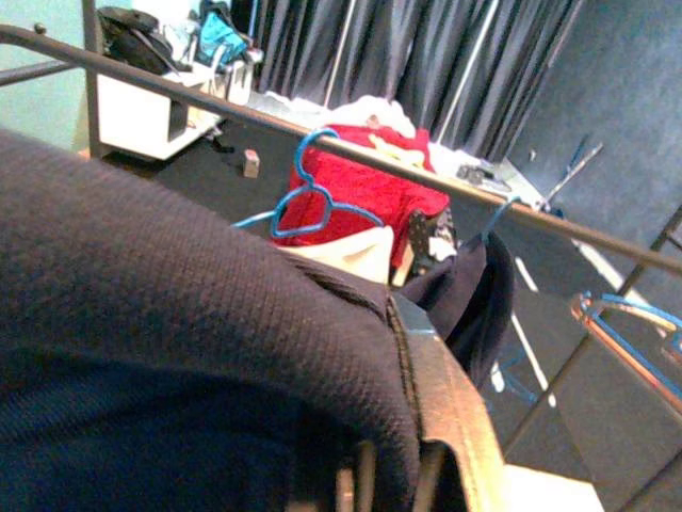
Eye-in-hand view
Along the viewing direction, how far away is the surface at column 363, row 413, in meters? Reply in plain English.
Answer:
Relative to the camera, the surface at column 363, row 413 sits at a depth of 0.061m.
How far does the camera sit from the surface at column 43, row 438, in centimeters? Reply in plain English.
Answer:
The surface at column 43, row 438 is at a depth of 8.1cm.
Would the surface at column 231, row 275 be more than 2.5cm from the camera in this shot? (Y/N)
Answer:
Y
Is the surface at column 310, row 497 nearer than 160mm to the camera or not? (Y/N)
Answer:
Y
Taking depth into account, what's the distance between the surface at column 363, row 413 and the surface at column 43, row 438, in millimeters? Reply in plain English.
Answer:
In the real scene, the surface at column 363, row 413 and the surface at column 43, row 438 are separated by 64mm, point to point.
